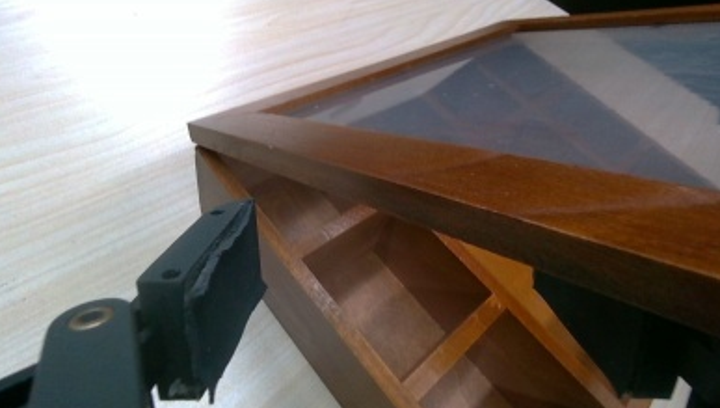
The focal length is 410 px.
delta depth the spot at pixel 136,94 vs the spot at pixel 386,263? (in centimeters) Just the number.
3.4
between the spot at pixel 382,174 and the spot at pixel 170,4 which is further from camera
spot at pixel 170,4
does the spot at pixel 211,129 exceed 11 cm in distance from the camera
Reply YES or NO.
YES
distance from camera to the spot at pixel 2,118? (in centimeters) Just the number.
21.9
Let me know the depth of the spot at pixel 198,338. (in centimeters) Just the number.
6.8
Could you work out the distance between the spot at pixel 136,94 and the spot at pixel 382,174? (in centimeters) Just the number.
23.2
